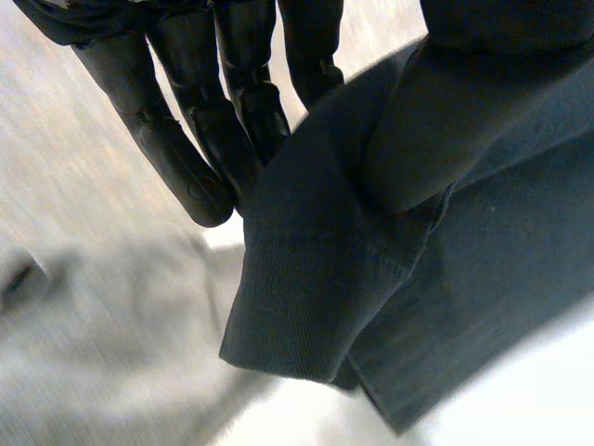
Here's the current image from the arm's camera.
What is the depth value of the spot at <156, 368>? around 308 millimeters
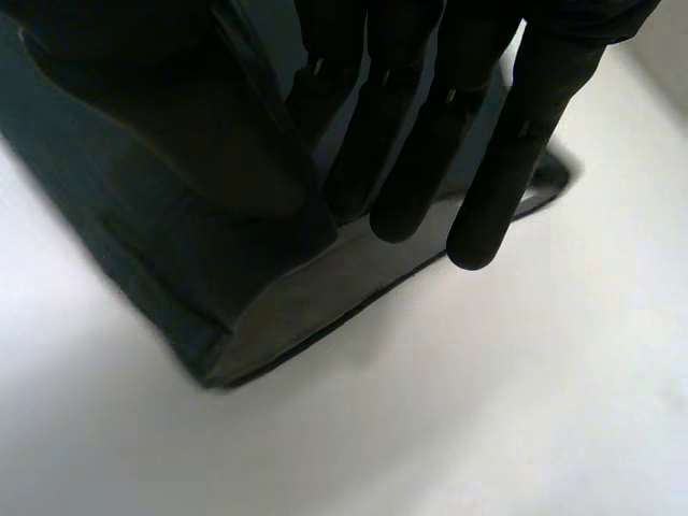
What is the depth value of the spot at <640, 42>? around 551 millimeters
